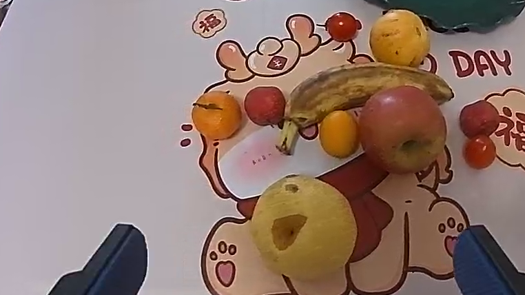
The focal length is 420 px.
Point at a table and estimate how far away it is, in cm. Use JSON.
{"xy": [78, 132], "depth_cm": 35.8}
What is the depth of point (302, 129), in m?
0.345
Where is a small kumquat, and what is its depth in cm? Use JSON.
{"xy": [340, 134], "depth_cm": 32.7}
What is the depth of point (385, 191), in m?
0.328
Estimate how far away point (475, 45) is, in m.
0.406
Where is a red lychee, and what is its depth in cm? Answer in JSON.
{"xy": [265, 105], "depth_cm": 33.4}
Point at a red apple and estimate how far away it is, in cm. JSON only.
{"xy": [403, 129], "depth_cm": 29.6}
